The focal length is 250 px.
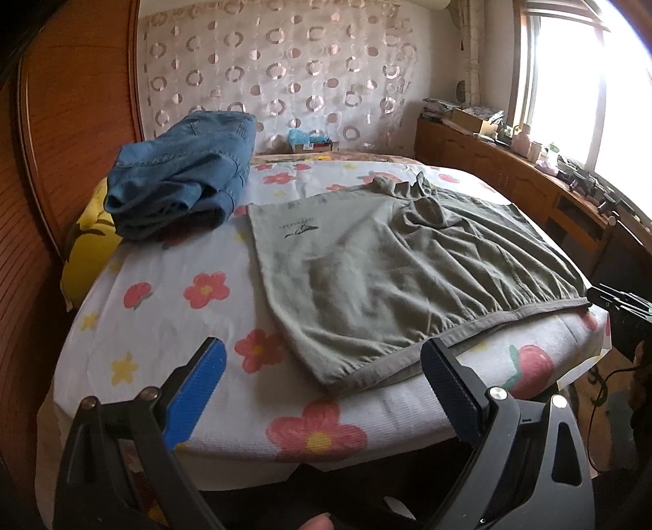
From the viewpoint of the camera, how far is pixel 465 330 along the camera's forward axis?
16.7 centimetres

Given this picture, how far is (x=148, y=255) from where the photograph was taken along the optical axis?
23.4 centimetres

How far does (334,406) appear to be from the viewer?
0.439ft

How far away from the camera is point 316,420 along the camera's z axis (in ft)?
0.413

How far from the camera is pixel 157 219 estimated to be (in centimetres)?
22.8

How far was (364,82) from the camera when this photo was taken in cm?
162.3

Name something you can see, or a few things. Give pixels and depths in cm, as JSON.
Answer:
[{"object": "flowered sheet", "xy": [171, 310], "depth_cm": 18.1}]

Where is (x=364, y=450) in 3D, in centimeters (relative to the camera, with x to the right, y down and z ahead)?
(2.4, 10.4, 11.6)

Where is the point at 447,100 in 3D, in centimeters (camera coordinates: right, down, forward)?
(119.8, -164.6, 178.5)

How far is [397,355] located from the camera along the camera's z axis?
0.486 feet

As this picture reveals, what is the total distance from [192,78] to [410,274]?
2172 mm

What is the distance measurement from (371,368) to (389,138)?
2287mm

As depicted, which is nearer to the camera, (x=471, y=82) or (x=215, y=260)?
(x=215, y=260)

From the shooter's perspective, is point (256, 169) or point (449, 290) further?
point (256, 169)

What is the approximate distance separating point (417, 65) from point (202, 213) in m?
2.369

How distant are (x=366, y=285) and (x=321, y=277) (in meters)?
0.038

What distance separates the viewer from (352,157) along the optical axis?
1.383 m

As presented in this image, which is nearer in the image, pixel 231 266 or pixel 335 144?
pixel 231 266
